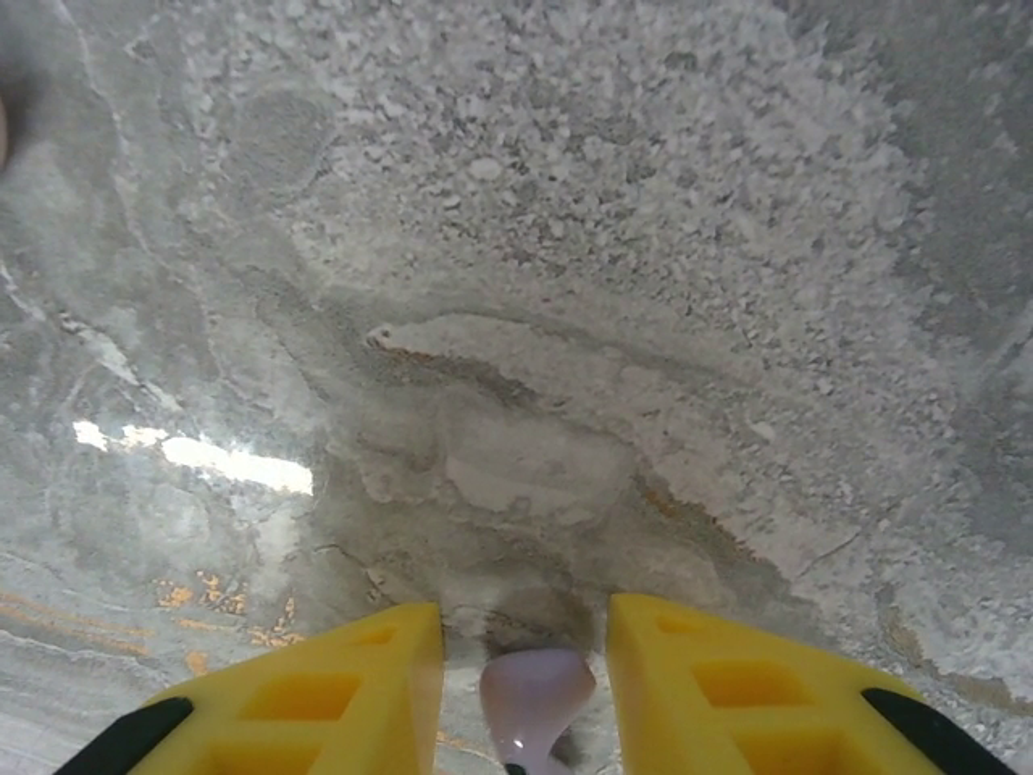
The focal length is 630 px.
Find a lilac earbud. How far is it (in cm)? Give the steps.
Position in the image: (536, 690)
Endpoints: (483, 712), (578, 712)
Span in the image = 578 - 483 = 95 px
Actual span ≈ 1.4 cm
Depth = focal length · actual span / span in the image = 630 · 1.4 / 95 = 9.3 cm
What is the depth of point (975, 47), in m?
0.067
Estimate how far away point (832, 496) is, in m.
0.086
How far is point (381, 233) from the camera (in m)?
0.074
